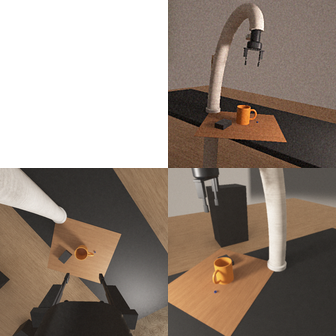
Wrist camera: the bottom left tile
Question: How far does the mug at <82, 253> lie from the point of view of this shot? Tell me briefly.
Answer: About 18.2 inches from the camera.

Question: What's the camera depth reading for point <16, 247>? Tell me briefly.
Answer: Around 54.7 inches.

Question: distance from the mug at <82, 253> to the box at <65, 256>? Tell me briefly.
Answer: 4.4 inches or so.

Question: i need the depth for point <26, 289>
Answer in a sentence.
Answer: I'd estimate 63.3 inches.

